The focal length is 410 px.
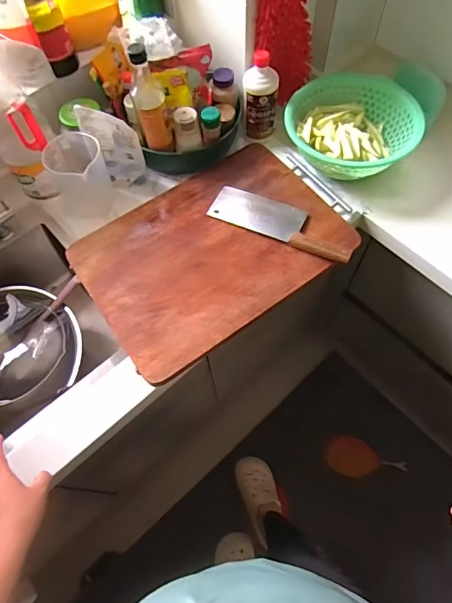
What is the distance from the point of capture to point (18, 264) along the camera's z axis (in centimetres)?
89.8

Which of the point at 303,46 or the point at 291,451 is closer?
the point at 303,46

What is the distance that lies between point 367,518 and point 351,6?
4.578 ft

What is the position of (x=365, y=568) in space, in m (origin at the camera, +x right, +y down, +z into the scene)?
(0.427, 0.815, 1.247)

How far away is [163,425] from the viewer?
1.332m

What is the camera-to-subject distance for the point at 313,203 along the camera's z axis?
0.840 m

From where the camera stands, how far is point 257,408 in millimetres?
1443

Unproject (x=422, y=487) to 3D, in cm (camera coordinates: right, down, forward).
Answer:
(59.8, 56.7, 124.7)

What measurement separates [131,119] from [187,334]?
48.1 cm

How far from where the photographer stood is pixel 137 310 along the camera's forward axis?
2.419 feet

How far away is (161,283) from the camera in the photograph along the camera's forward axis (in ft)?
2.503

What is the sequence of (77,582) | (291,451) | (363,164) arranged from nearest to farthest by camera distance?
(363,164) → (77,582) → (291,451)

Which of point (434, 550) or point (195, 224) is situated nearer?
point (195, 224)

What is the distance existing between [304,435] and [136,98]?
3.789 ft

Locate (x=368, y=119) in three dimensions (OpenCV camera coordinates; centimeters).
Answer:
(31.8, -40.5, 91.1)

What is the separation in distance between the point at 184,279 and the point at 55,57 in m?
0.501

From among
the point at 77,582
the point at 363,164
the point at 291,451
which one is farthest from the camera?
the point at 291,451

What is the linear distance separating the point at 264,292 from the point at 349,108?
475 mm

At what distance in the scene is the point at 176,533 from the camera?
1.262 meters

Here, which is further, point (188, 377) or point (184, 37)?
point (188, 377)

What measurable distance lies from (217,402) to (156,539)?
0.450m

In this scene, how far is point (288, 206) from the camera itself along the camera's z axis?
32.66 inches

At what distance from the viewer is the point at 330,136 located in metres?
0.842
